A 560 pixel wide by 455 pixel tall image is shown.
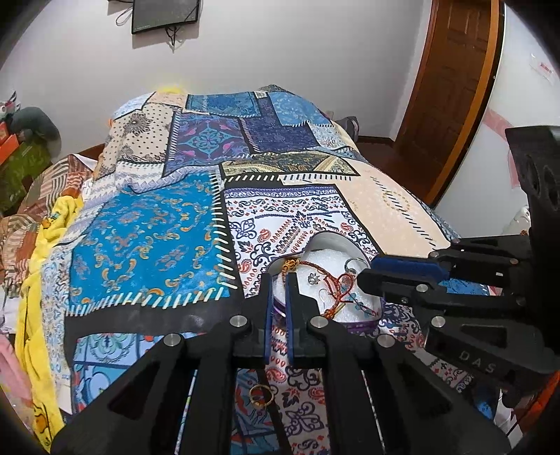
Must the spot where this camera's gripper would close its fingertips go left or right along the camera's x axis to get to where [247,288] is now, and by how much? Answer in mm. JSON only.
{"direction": "left", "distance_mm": 31}

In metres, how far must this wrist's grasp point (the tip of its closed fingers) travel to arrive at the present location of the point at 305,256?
0.070

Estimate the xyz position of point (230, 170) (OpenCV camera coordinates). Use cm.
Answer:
(-8.2, -8.9, 33.4)

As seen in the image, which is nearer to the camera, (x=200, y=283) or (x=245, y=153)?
(x=200, y=283)

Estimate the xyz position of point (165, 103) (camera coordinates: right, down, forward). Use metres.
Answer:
(-0.368, -0.392, 0.534)

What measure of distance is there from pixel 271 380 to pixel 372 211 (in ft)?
0.855

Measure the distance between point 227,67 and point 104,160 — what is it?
3.520ft

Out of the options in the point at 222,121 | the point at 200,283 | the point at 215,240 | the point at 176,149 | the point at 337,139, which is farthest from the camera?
the point at 337,139

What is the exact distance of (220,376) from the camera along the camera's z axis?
51 millimetres

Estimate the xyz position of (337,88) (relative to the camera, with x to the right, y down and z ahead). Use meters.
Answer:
(0.452, -1.089, 1.419)

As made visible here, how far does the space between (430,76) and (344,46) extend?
867 millimetres

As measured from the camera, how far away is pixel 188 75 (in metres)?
1.008

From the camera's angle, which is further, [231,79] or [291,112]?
[231,79]

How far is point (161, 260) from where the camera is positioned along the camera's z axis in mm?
199

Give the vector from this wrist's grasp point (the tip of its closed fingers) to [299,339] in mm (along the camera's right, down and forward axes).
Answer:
(7, 7, -58)

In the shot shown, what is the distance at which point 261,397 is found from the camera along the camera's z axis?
128 mm

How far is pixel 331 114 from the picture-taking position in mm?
1601

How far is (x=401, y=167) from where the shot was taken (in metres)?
1.769

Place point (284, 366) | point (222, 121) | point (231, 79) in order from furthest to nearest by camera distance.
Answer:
point (231, 79) > point (222, 121) > point (284, 366)

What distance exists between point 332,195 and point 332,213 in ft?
0.135

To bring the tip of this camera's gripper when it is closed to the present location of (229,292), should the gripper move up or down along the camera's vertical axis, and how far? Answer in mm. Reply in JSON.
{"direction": "down", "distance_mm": 26}

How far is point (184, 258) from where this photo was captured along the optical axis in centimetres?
20.6

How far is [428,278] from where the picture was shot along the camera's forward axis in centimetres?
10.1

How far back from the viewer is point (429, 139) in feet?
4.834

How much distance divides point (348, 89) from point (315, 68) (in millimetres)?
363

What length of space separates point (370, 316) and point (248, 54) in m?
1.489

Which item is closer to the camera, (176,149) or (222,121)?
(176,149)
